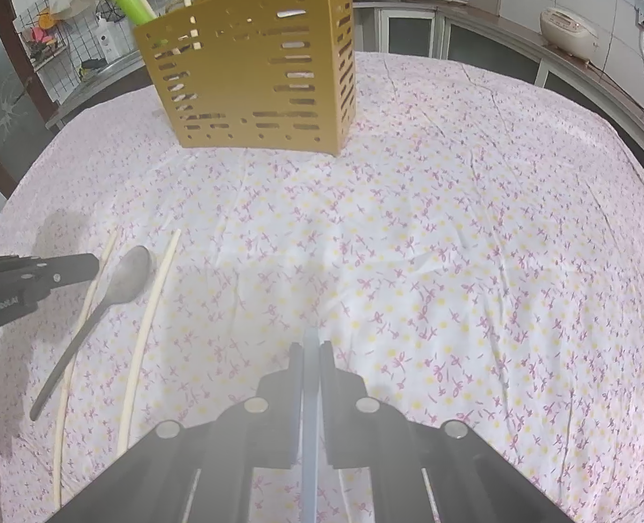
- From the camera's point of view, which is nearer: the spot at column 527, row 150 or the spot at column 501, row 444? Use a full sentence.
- The nearer to the camera, of the spot at column 527, row 150 and the spot at column 501, row 444, is the spot at column 501, row 444.
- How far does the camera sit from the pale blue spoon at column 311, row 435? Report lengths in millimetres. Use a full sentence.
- Along the camera's viewing axis, the pale blue spoon at column 311, row 435 is 101 millimetres out.
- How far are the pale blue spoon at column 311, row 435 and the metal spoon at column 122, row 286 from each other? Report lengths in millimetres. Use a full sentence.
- The segment joining the pale blue spoon at column 311, row 435 and the metal spoon at column 122, row 286 has a length of 141 millimetres.
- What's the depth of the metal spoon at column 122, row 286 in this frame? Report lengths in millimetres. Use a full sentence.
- The metal spoon at column 122, row 286 has a depth from the camera of 148 millimetres.
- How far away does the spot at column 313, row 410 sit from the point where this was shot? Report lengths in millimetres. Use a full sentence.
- The camera is separated from the spot at column 313, row 410 by 108 millimetres.
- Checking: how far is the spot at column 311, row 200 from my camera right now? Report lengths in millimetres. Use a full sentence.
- The depth at the spot at column 311, row 200 is 179 millimetres.
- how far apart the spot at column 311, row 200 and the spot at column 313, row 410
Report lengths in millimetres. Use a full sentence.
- The spot at column 311, row 200 and the spot at column 313, row 410 sit about 122 millimetres from each other.
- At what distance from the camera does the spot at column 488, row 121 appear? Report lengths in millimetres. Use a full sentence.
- The camera is separated from the spot at column 488, row 121 by 223 millimetres.
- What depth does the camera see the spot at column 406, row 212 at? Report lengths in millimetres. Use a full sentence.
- The camera is separated from the spot at column 406, row 212 by 168 millimetres.
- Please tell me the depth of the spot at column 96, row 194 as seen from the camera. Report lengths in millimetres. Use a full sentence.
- The range from the camera to the spot at column 96, row 194 is 211 millimetres.
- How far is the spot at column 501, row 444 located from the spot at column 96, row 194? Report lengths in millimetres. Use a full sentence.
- Measured in 3D, the distance from the spot at column 501, row 444 to the spot at column 96, row 194 is 359 millimetres.
